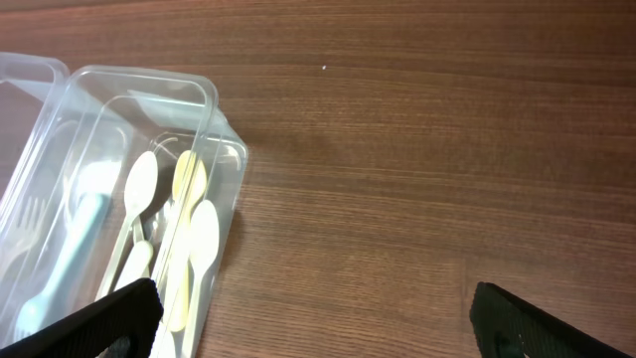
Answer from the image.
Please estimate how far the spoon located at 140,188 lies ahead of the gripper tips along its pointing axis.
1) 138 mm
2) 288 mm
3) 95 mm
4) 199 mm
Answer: 4)
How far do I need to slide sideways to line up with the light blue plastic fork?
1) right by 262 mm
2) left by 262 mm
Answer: 2)
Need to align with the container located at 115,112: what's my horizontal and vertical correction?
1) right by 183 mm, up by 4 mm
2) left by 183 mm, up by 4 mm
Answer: 2)
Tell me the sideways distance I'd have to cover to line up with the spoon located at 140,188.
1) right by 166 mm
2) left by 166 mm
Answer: 2)
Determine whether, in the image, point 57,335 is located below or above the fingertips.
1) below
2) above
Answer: 1)
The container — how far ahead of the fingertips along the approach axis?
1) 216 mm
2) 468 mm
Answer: 1)
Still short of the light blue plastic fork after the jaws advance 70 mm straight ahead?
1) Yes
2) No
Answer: 1)
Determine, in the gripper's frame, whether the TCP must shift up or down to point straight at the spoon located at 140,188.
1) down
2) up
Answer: 1)
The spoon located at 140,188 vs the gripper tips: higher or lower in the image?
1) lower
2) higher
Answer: 2)
